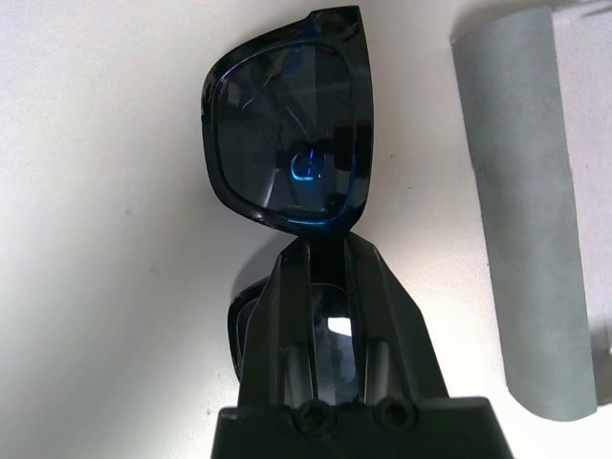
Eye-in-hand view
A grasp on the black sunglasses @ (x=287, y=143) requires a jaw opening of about 54mm.
